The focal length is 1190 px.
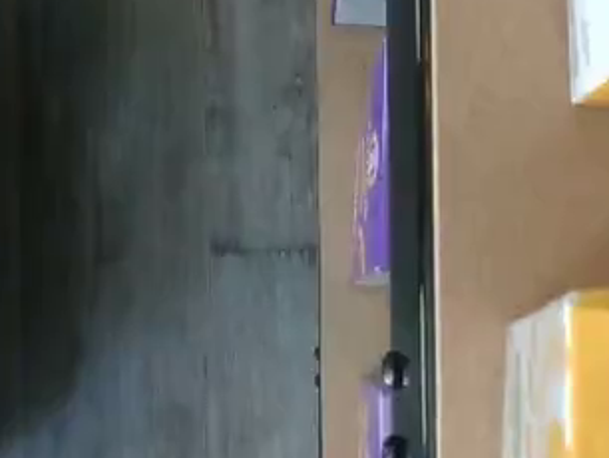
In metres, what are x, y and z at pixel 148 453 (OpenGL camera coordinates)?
(-0.120, -0.174, -0.962)

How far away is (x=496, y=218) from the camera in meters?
0.25

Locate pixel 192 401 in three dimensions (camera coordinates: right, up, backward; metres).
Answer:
(-0.088, -0.136, -0.966)

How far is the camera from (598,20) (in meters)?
0.23

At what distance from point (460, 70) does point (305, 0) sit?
769mm

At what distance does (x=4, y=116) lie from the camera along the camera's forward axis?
987mm

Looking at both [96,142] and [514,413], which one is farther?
[96,142]

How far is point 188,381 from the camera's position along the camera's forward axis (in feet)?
3.17

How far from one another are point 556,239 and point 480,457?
4.7cm

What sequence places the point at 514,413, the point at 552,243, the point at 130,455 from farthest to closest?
the point at 130,455
the point at 552,243
the point at 514,413

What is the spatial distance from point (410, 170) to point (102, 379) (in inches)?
28.07

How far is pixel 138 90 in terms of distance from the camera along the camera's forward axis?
39.00 inches

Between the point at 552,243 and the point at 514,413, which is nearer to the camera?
the point at 514,413

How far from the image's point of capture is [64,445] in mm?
962

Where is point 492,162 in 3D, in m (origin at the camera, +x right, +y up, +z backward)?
(0.039, 0.014, -0.248)

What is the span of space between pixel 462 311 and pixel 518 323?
2.6 centimetres

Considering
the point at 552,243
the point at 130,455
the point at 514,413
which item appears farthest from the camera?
the point at 130,455

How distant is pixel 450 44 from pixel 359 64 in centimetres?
68.3

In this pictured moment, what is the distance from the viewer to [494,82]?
0.818ft

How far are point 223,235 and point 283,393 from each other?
0.443ft

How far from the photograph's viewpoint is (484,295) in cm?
24.5

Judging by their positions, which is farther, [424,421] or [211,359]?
[211,359]

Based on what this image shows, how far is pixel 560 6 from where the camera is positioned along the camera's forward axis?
0.823ft
